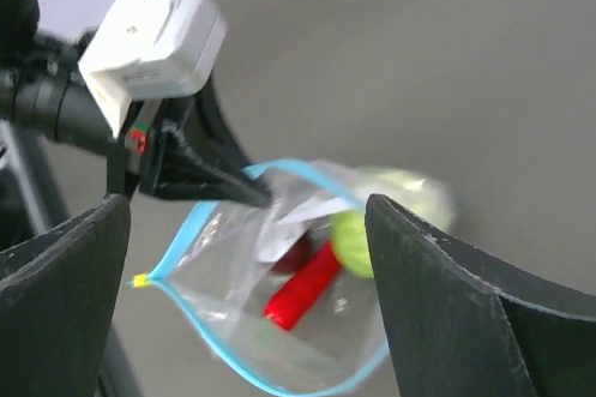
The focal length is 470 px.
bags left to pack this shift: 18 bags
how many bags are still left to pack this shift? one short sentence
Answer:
There are 18 bags left to pack this shift.
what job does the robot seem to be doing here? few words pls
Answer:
Packing or closing a zip bag
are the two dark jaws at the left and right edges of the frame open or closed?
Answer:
They're open, with a wide gap between them.
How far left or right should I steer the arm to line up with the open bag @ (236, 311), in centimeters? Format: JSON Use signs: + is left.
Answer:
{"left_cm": 1.4}
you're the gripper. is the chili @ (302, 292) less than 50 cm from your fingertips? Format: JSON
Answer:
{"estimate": true}
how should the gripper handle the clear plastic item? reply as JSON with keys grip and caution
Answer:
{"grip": "pinch the rim lightly", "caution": "thin plastic, don't tear it or spill what's inside"}
